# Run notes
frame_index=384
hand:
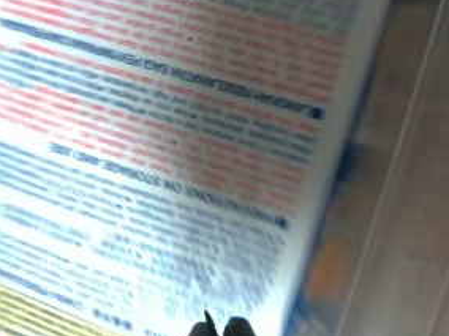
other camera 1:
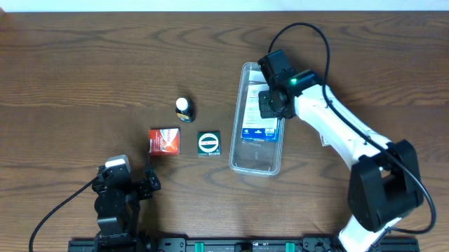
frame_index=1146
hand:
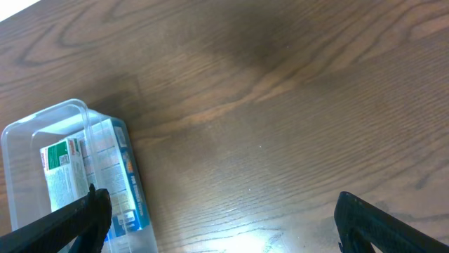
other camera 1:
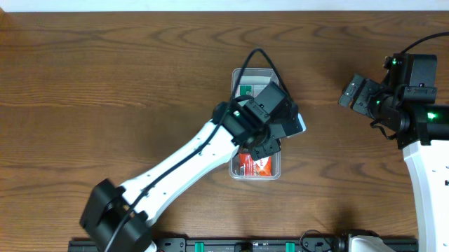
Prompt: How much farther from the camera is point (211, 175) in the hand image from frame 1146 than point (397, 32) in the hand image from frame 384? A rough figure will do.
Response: 17 cm

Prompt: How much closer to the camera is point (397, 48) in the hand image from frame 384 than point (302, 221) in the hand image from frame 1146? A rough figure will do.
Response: 14 cm

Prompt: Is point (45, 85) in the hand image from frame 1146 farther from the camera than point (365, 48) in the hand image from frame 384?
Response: yes

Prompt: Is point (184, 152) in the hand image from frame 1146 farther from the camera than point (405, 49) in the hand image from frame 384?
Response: yes

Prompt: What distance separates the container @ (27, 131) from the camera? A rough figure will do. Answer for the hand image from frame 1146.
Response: 31 cm

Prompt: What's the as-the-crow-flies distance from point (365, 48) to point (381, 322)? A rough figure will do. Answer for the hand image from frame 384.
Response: 9 cm

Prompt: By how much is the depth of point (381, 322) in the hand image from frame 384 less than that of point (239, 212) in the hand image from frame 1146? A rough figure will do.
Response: 14 cm

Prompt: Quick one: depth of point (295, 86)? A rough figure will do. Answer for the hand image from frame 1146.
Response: 33 cm

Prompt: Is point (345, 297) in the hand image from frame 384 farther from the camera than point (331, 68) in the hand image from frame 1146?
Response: no

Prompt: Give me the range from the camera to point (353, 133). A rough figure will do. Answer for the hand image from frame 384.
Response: 17 cm

